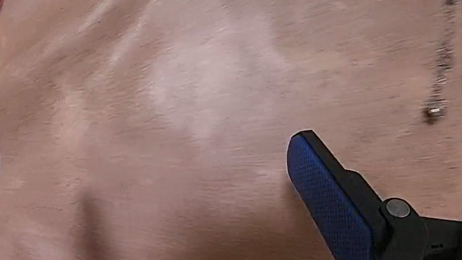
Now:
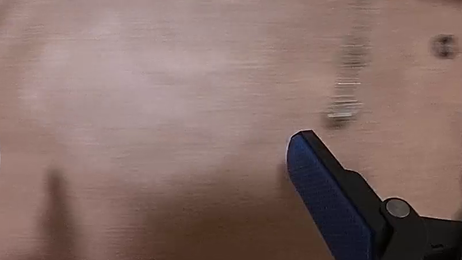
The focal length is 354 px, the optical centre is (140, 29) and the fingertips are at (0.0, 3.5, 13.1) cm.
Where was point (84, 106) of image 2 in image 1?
[207, 101]
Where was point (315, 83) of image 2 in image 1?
[412, 82]
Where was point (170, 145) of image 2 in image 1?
[278, 139]
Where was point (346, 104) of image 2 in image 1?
[437, 102]
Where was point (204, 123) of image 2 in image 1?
[319, 118]
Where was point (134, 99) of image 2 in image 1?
[254, 96]
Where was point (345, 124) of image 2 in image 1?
[436, 120]
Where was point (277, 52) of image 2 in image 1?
[380, 54]
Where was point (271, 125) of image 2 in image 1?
[377, 120]
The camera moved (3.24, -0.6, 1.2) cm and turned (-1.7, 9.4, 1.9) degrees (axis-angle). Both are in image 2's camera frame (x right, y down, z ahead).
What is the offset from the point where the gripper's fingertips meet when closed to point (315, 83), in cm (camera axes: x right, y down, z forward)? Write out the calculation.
Match in image 1: (412, 82)
Lens distortion: too large to triangulate
Depth by eye ≈ 14.4 cm
Right of the camera ≈ 7.9 cm
Down from the camera ≈ 2.4 cm
Offset = (right, down, depth) − fingertips = (7.9, 2.4, 14.4) − (0.0, 3.5, 13.1) = (7.9, -1.1, 1.3) cm
Between the fingers? no
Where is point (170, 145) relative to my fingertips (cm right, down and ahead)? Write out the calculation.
Match in image 1: (278, 139)
Lens distortion: too large to triangulate
Depth by eye ≈ 14.5 cm
Right of the camera ≈ 1.3 cm
Down from the camera ≈ 4.9 cm
Offset = (right, down, depth) − fingertips = (1.3, 4.9, 14.5) − (0.0, 3.5, 13.1) = (1.3, 1.4, 1.4) cm
Between the fingers? maybe
